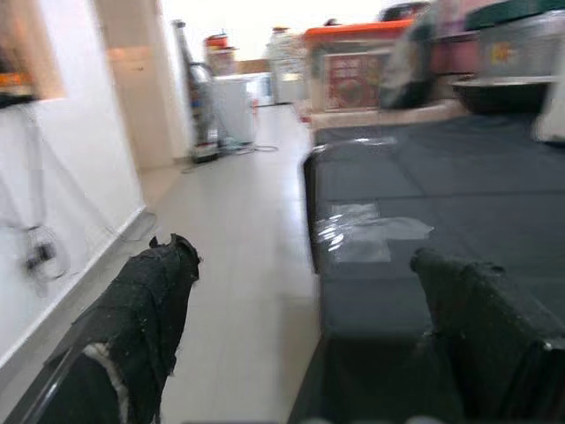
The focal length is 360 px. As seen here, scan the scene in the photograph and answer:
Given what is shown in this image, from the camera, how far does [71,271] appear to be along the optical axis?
123.5cm

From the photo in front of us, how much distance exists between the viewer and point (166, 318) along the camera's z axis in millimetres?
78

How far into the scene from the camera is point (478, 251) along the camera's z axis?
345 mm

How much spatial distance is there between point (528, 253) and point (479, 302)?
1.060 ft

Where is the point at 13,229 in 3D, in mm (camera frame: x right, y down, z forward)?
(-771, 45, 1007)

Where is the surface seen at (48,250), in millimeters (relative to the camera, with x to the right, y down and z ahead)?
(-758, 118, 1134)

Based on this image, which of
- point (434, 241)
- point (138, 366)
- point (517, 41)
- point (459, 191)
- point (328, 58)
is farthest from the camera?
point (328, 58)

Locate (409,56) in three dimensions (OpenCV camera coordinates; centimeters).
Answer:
(35.7, -45.8, 105.1)

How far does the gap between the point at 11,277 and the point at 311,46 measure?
106.7 centimetres

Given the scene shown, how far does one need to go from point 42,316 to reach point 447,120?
126.6cm

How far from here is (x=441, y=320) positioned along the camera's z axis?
0.290ft

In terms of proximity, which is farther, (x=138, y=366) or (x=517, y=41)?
(x=517, y=41)

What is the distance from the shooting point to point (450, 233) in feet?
1.257

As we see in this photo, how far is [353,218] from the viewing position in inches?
17.09

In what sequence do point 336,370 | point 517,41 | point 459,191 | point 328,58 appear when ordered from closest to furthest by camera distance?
1. point 336,370
2. point 459,191
3. point 517,41
4. point 328,58

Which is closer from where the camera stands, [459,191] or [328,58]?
[459,191]

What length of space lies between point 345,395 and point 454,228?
229 millimetres

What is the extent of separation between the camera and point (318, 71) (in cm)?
107.5

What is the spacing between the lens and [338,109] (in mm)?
1113

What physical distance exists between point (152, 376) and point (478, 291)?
68 millimetres

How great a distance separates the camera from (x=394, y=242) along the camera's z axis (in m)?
0.375

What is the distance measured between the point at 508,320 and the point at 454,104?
42.16 inches

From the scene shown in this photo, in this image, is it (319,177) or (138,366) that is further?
(319,177)
